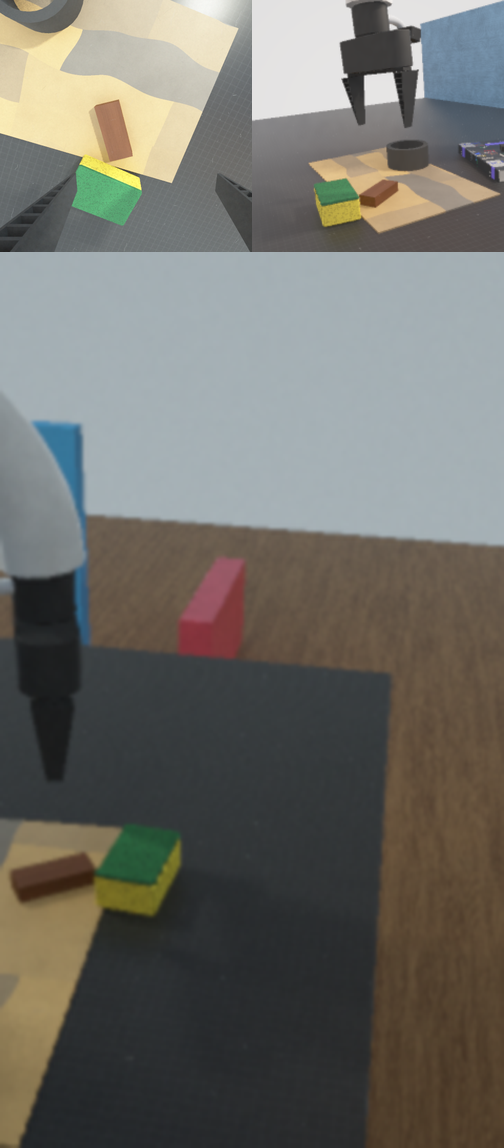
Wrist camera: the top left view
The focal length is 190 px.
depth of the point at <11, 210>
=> 30.8 cm
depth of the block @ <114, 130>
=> 25.6 cm
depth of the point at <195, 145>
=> 28.6 cm
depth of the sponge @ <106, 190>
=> 25.4 cm
